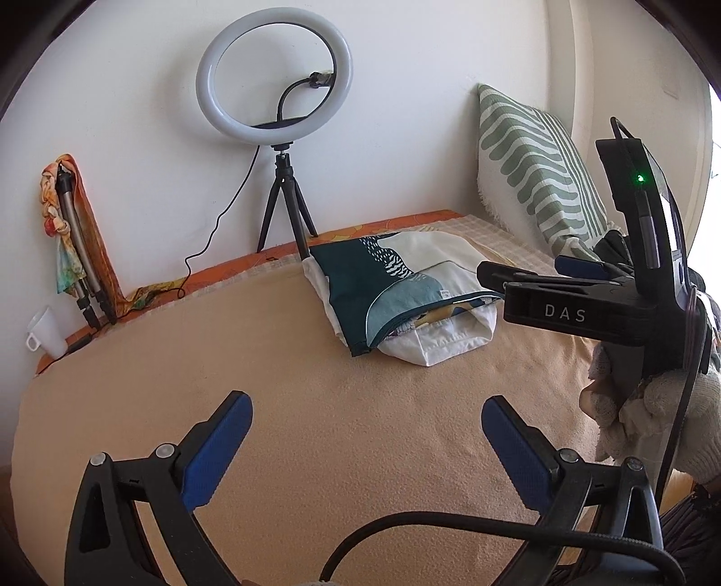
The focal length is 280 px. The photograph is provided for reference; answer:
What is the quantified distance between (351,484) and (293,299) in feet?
0.873

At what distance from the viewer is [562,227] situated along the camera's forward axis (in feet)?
1.737

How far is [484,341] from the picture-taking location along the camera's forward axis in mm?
312

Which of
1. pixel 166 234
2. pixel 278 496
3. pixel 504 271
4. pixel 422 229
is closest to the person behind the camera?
pixel 504 271

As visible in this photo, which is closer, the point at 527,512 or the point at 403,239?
the point at 527,512

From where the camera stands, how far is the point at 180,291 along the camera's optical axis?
431mm

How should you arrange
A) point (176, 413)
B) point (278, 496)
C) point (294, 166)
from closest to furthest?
1. point (278, 496)
2. point (176, 413)
3. point (294, 166)

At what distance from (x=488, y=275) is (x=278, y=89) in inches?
18.98

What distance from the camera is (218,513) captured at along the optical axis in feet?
0.541

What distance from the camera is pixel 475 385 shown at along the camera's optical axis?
0.273 metres

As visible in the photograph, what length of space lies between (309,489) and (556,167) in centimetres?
93.6

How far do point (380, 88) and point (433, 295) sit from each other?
0.484 metres

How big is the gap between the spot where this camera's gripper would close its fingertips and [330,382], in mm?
160

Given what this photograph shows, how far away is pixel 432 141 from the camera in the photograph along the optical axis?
1.962 feet

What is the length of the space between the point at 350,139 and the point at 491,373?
51.3cm

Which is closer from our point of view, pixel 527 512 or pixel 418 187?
pixel 527 512

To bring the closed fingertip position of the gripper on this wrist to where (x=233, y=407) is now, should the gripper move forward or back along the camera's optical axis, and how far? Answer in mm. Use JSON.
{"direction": "back", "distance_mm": 39}

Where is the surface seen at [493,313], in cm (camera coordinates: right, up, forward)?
(17.0, -0.3, 33.7)

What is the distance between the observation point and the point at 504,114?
1.750 ft

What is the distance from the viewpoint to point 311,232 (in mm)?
572

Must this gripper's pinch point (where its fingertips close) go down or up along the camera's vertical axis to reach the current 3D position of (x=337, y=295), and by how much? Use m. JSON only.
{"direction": "up", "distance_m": 0.053}

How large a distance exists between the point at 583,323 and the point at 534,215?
0.661 metres

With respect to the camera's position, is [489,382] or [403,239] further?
[403,239]

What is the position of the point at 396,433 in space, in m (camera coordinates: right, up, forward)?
(0.030, -0.113, 0.236)

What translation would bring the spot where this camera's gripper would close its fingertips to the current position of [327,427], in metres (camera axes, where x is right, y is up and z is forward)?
(-0.033, -0.073, 0.111)

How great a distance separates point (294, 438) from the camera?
231 mm

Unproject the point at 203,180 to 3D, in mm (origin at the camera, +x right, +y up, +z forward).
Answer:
(-288, 235, 396)
